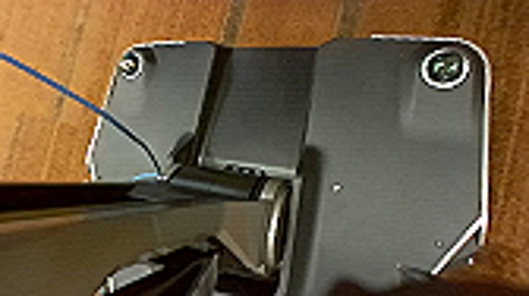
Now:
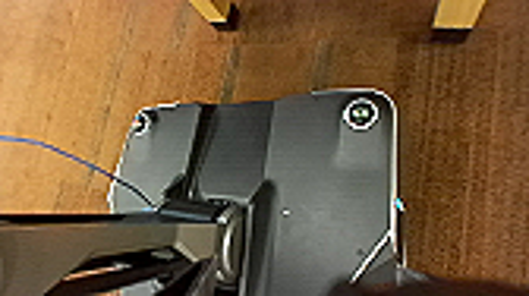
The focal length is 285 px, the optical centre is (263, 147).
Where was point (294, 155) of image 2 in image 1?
[348, 117]
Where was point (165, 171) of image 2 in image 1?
[167, 128]
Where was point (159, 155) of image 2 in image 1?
[157, 108]
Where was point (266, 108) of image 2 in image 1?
[305, 55]
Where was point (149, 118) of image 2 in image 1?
[143, 57]
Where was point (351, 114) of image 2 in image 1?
[429, 69]
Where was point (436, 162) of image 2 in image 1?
hidden
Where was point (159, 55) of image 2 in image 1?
out of view
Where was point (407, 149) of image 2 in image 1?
hidden
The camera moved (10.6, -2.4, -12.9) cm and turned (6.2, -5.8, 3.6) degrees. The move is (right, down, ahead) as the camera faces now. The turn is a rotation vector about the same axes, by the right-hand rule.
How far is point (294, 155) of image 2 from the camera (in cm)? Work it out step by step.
Same point in image 1: (348, 117)
Lens distortion: small
With the camera's turn undone = (348, 117) rotated by (-6.2, 5.8, -3.6) degrees = (379, 141)
Shift in x = 379 - 294 = 85 px
Pixels from centre = 379 - 263 = 116 px
Depth = (focal length · move right - pixels from centre · move ahead) / shift = (285 · 10.6 - 116 · (-12.9)) / 85 = (3021 - (-1496.4)) / 85 = 4517.4 / 85 = 53.1 cm
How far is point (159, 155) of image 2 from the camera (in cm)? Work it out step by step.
Same point in image 1: (157, 108)
Lens distortion: small
With the camera's turn undone = (157, 108) rotated by (-6.2, 5.8, -3.6) degrees = (188, 145)
Shift in x = 188 - 159 = 29 px
Pixels from centre = 188 - 263 = -75 px
Depth = (focal length · move right - pixels from centre · move ahead) / shift = (285 · 10.6 - (-75) · (-12.9)) / 29 = (3021 - 967.5) / 29 = 2053.5 / 29 = 70.8 cm
